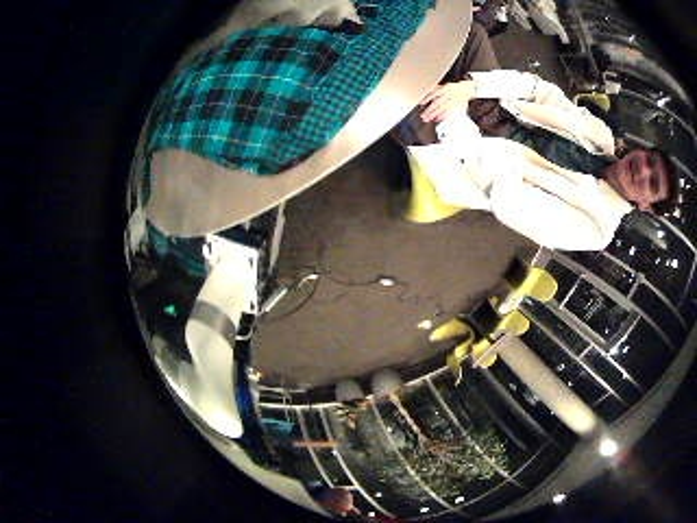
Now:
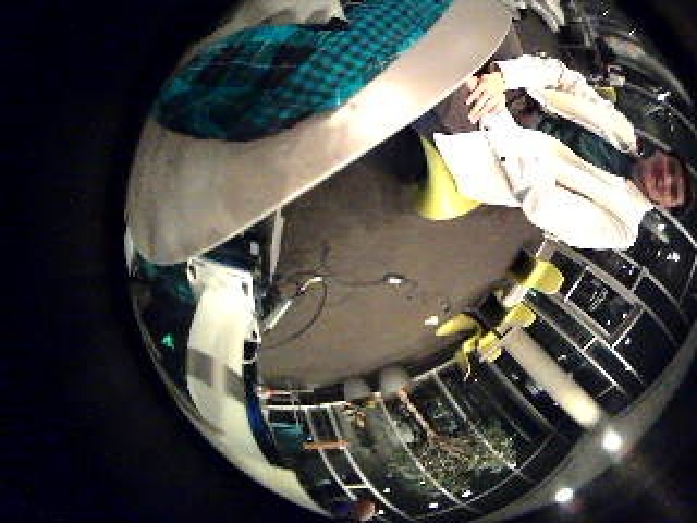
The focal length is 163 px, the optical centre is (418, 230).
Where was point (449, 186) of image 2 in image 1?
[432, 193]
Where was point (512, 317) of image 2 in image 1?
[507, 323]
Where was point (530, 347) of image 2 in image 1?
[525, 355]
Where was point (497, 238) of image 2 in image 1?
[490, 246]
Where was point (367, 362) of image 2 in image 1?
[359, 364]
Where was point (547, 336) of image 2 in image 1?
[545, 346]
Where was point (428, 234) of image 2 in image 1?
[420, 239]
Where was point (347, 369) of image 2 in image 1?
[340, 370]
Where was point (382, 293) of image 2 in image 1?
[375, 294]
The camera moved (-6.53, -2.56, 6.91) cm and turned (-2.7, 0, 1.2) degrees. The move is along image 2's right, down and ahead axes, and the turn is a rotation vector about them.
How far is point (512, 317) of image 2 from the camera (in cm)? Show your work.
In image 1: (507, 323)
Lens distortion: too large to triangulate
Depth by eye ≈ 240.9 cm
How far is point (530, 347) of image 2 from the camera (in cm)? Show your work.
In image 1: (525, 355)
Lens distortion: too large to triangulate
Depth by eye ≈ 228.4 cm
